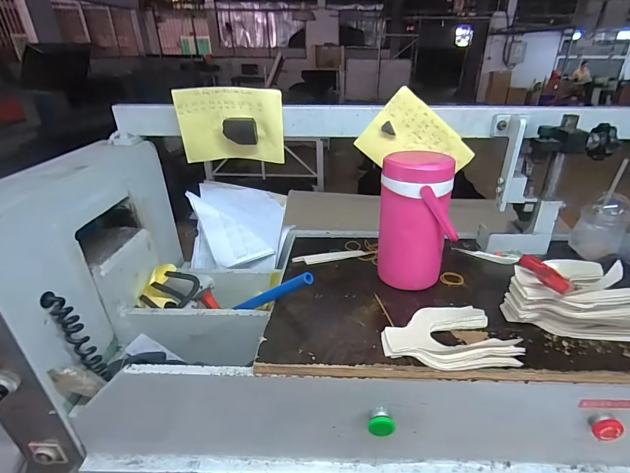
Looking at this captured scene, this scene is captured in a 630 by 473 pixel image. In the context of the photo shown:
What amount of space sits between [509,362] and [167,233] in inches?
30.75

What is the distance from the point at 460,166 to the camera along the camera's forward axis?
74.1cm

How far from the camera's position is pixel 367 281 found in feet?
2.19

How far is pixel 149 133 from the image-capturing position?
805 mm

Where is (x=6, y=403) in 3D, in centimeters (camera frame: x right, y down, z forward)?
(-45.3, 24.6, 56.0)

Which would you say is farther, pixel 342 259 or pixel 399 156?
pixel 342 259

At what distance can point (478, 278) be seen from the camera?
26.57 inches

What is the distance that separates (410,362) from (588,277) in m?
0.35

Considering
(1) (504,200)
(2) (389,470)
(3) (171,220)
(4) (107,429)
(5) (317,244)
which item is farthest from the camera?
(3) (171,220)

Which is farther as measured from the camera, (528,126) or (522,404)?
(528,126)

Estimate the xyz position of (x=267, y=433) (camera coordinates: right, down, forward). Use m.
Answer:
(-0.092, 0.392, 0.717)

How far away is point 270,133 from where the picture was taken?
756 millimetres

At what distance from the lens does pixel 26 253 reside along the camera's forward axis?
1.687ft

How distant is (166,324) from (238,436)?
0.26 meters

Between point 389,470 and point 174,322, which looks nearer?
point 389,470

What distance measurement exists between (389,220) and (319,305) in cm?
19.2

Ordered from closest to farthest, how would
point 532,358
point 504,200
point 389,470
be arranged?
point 532,358 → point 389,470 → point 504,200

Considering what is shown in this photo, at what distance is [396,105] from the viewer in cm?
70.2

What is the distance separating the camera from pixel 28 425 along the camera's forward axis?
23.64 inches

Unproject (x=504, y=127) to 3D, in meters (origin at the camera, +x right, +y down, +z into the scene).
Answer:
(0.384, -0.219, 0.687)

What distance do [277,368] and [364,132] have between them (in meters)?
0.49

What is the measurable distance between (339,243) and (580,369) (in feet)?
1.68

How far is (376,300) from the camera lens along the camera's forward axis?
616 mm
